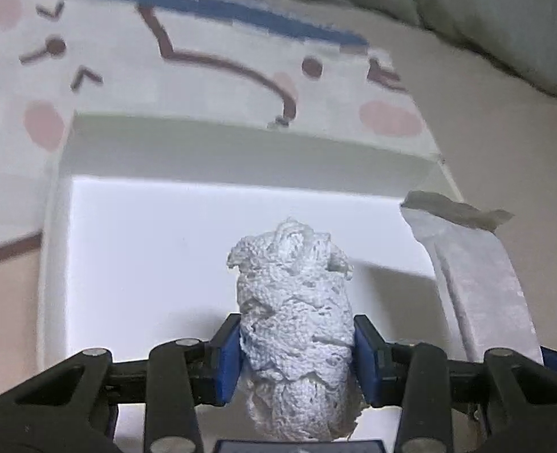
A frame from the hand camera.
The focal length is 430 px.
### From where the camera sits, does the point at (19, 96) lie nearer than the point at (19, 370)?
no

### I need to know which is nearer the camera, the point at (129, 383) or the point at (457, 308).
the point at (129, 383)

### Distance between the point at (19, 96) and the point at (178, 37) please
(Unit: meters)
approx. 0.149 meters

